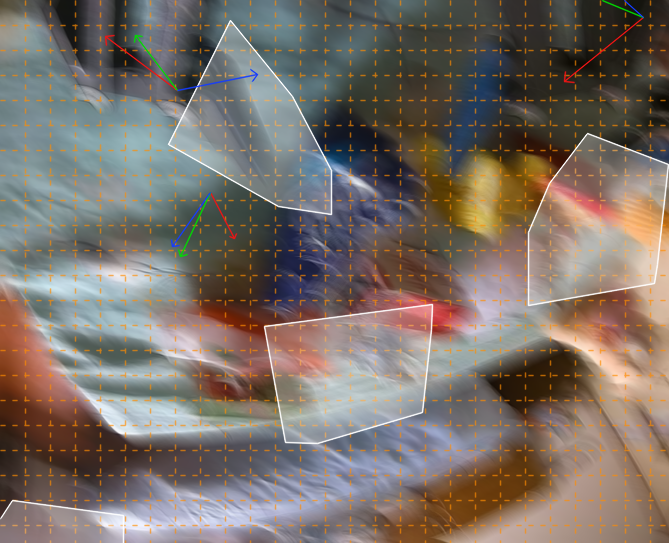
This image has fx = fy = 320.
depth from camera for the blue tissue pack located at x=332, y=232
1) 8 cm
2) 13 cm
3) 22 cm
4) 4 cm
2)
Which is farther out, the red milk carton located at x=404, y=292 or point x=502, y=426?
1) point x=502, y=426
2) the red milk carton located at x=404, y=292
1)
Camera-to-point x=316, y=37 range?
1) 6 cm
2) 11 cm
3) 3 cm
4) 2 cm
2)
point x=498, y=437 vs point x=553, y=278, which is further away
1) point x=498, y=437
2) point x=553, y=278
1)
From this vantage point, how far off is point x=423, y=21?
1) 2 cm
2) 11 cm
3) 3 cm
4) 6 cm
2)
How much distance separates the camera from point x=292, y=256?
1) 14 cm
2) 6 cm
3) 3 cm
1)
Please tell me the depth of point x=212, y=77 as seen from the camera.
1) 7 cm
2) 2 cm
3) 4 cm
1)
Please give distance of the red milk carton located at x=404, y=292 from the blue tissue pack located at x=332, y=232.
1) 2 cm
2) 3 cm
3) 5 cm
3)
